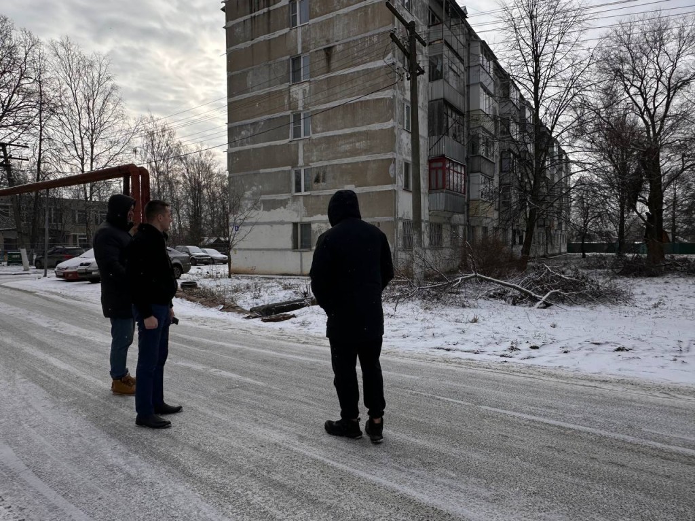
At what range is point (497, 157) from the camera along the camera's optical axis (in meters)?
31.7

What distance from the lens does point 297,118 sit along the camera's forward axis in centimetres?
2344

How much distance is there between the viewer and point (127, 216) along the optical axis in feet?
15.9

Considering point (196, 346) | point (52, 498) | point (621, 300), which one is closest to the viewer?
point (52, 498)

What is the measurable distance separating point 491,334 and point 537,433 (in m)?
4.41

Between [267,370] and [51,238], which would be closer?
[267,370]

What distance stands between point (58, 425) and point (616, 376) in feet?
20.3

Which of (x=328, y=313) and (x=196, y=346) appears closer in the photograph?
(x=328, y=313)

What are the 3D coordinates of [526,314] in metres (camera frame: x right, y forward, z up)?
(3.97, 9.63, -1.20)

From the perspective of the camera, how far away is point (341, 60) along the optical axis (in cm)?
2172

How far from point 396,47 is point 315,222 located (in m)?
9.19

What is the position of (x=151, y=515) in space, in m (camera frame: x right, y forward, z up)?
(-1.12, 2.47, -1.45)

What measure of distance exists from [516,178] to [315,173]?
1037 cm

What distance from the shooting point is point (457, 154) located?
25.1 meters

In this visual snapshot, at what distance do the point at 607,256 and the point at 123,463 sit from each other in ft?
89.0

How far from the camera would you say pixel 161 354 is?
4.02 m

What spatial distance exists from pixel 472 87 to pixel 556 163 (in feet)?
31.9

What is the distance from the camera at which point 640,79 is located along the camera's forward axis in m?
21.8

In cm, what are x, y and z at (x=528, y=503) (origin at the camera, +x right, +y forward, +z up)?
(108, 258, -145)

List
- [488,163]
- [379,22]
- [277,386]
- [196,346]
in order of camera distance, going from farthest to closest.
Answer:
[488,163] > [379,22] > [196,346] > [277,386]

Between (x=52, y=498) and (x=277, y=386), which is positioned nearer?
(x=52, y=498)

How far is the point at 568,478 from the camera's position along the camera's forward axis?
2.89 m

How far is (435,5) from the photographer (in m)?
24.5
